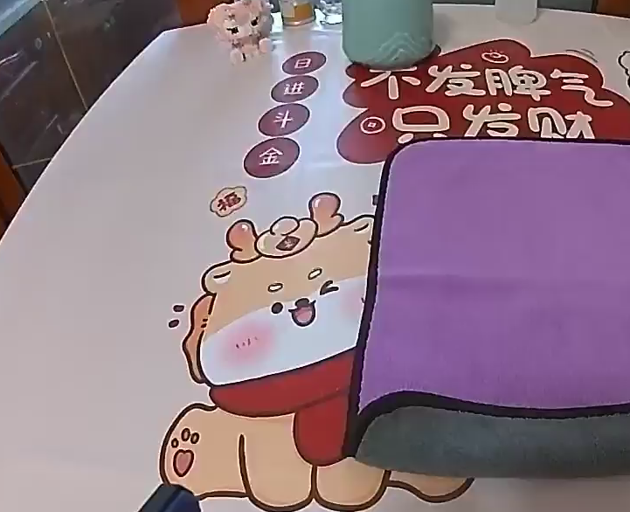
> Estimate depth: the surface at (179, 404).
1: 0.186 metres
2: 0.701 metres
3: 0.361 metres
3: 0.361 metres
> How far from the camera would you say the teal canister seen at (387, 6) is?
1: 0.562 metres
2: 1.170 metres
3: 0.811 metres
1: 0.562 metres
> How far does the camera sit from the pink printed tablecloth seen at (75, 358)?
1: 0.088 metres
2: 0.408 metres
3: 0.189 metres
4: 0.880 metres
2: 0.408 metres
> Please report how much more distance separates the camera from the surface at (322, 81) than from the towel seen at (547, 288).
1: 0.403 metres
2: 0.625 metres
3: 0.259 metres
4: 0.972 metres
3: 0.259 metres
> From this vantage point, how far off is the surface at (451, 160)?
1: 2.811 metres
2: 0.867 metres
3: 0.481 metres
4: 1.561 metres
3: 0.481 metres
